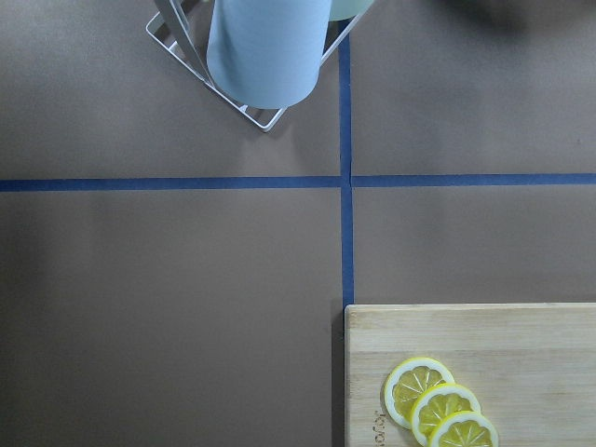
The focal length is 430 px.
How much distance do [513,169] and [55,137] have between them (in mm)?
394

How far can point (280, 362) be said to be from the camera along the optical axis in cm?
36.7

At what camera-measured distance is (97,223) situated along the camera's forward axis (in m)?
0.366

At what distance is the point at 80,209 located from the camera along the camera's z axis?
1.201 ft

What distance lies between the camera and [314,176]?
1.221ft

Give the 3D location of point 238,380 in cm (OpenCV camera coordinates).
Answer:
(-5.0, 13.0, 36.5)

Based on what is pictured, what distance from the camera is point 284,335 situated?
36.7 cm

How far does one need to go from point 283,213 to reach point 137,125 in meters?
0.146

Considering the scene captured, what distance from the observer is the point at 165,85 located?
0.371 metres

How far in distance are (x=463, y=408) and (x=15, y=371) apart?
1.220 ft

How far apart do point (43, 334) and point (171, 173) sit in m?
0.173

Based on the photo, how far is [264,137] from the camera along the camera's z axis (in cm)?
37.2

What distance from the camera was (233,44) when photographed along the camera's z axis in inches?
9.55

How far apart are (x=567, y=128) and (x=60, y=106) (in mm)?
439

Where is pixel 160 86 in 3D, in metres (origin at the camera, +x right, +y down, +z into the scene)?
(-0.118, -0.120, 0.371)

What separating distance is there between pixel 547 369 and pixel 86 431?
388 millimetres

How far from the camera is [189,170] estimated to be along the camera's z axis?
369 millimetres

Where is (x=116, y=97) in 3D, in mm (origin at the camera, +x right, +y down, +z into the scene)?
(-155, -110, 370)
